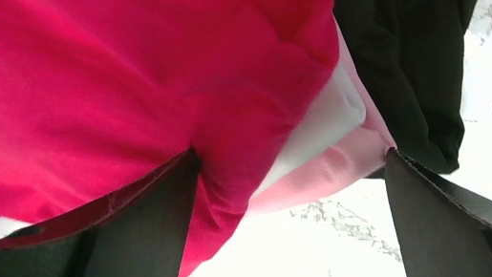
Would the tool's pointing direction hit within 2.9 cm of the black cloth @ x=408, y=21?
Answer:
No.
how far do the fingers have to go forward to get to the magenta cloth @ x=158, y=32
Answer in cm.
Answer:
About 1.9 cm.
Distance the end effector must still advance to draw even with the black cloth @ x=408, y=21? Answer in cm.
Answer:
About 5.6 cm.
